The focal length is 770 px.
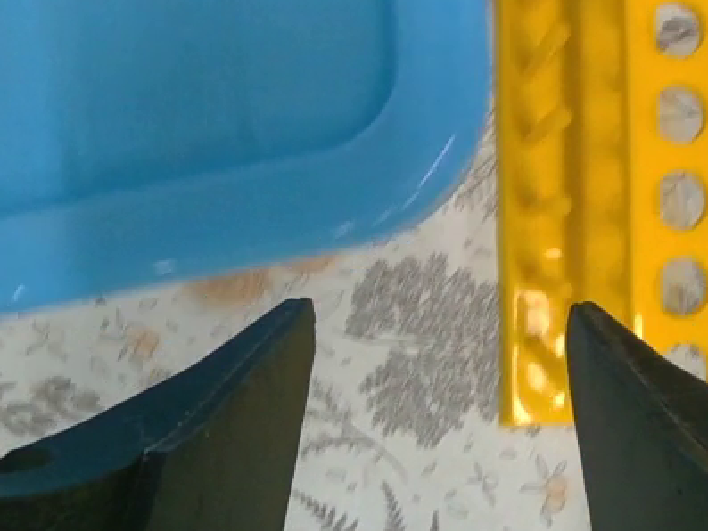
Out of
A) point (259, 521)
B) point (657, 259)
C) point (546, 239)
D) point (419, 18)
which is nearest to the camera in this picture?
point (259, 521)

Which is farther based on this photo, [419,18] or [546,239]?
[546,239]

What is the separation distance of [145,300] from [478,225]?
161mm

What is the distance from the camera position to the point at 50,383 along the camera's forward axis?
38.0 cm

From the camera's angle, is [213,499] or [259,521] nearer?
[213,499]

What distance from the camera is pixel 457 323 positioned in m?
0.36

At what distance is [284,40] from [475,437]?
24.0 centimetres

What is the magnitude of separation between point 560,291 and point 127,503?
300 millimetres

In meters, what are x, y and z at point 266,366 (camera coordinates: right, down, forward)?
(-0.012, 0.014, 0.115)

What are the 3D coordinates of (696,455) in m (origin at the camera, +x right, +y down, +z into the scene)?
(0.035, 0.019, 0.075)

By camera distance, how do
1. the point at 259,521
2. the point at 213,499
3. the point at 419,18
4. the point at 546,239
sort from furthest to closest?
the point at 546,239, the point at 419,18, the point at 259,521, the point at 213,499

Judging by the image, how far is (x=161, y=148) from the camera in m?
0.19

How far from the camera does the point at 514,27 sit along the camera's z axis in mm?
349

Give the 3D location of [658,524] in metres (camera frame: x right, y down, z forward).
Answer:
(0.035, 0.030, 0.086)

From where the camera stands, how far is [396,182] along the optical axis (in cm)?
17.9

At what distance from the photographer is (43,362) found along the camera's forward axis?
380 millimetres

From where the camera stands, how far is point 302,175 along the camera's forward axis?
18.0 cm

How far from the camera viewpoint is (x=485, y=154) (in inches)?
14.25

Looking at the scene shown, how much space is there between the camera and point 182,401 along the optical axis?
9.8 cm

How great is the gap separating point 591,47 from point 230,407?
298 mm

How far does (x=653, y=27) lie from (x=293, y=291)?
0.653 ft

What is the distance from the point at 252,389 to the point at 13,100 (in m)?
0.12

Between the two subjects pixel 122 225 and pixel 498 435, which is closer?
pixel 122 225
